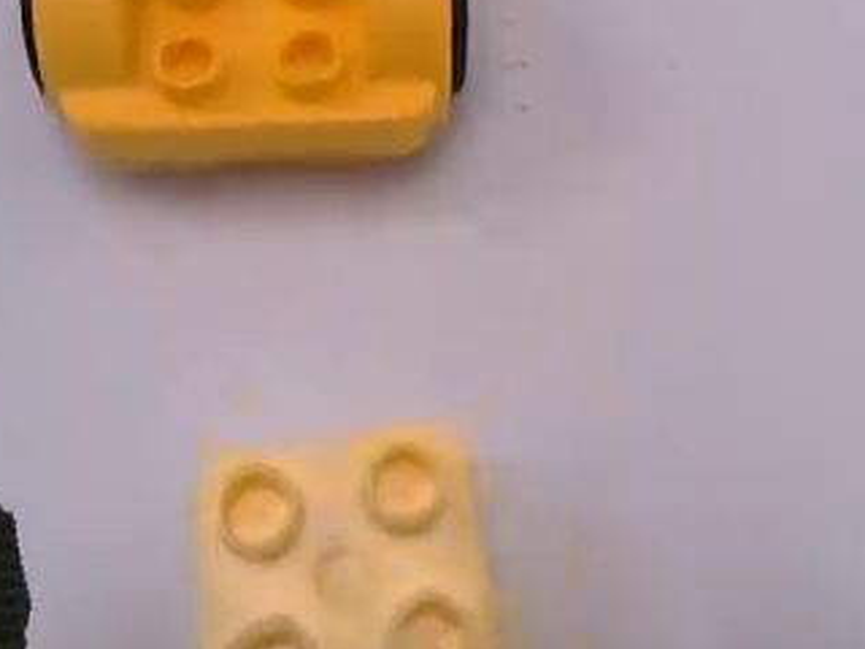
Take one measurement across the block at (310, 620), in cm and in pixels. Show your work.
Actual span ≈ 3.1 cm
Edge pixels: (202, 624), (497, 614)
Apparent span = √((497 - 202)² + (624 - 614)²) = 295 px
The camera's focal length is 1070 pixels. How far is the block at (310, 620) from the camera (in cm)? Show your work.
Distance from the camera = focal length × actual span / apparent span = 1070 × 3.1 / 295 = 11.2 cm
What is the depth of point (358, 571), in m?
0.12
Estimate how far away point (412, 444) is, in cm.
12.1
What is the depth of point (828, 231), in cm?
16.1
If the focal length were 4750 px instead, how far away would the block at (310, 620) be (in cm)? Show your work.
Distance from the camera = focal length × actual span / apparent span = 4750 × 3.1 / 295 = 49.9 cm
